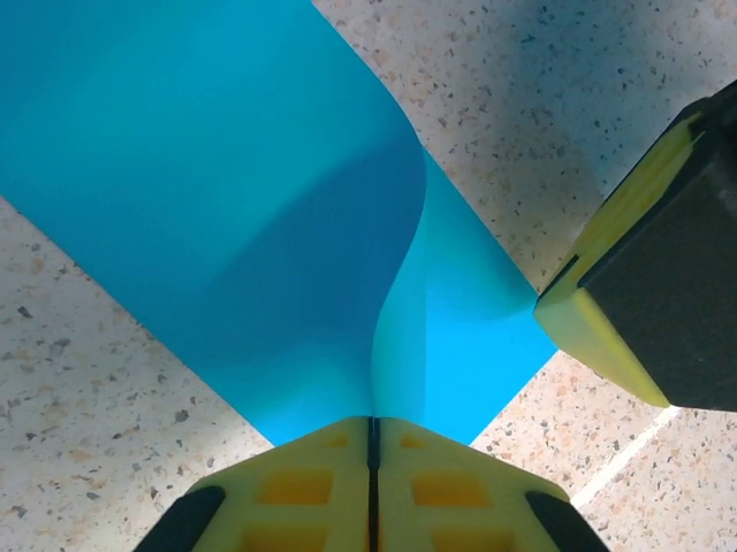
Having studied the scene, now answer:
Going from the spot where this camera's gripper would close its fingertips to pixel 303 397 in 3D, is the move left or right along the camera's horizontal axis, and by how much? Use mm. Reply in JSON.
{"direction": "left", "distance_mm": 21}

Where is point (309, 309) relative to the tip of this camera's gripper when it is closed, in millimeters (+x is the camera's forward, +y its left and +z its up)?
(41, 19, 24)

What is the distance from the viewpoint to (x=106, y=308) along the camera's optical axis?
120 millimetres

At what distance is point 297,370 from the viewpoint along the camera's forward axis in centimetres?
13.4

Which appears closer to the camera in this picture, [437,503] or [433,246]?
[437,503]

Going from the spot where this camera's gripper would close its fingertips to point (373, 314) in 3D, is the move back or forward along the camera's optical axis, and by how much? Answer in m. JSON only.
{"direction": "forward", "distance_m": 0.046}

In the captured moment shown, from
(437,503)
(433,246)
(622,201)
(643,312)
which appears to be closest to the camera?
(437,503)

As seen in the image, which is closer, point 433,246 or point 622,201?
point 622,201

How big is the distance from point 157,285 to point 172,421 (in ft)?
0.127

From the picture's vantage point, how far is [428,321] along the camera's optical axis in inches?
5.68

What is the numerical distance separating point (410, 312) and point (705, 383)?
0.250 feet

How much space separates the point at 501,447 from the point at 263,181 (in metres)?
0.119

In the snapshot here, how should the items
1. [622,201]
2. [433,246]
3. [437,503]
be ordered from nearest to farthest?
[437,503] < [622,201] < [433,246]

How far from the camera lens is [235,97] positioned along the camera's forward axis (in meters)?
0.124

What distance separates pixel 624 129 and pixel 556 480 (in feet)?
0.423

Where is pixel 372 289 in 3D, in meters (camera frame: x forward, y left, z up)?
(0.139, -0.001, -0.004)

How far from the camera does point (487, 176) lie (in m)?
0.146

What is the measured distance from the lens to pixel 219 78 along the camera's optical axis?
0.403ft

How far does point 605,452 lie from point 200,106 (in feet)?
0.595

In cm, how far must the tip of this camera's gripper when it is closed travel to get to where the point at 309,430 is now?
4.9

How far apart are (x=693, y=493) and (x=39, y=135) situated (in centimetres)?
25.7

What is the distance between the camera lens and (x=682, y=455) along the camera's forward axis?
0.579 ft

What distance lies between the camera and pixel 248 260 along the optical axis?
12.8cm

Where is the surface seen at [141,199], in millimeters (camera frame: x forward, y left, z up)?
(120, 61, 20)

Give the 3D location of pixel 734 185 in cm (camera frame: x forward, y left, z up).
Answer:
(7.6, -6.3, 1.5)

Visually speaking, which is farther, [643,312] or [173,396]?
[173,396]

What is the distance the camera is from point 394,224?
13.9 cm
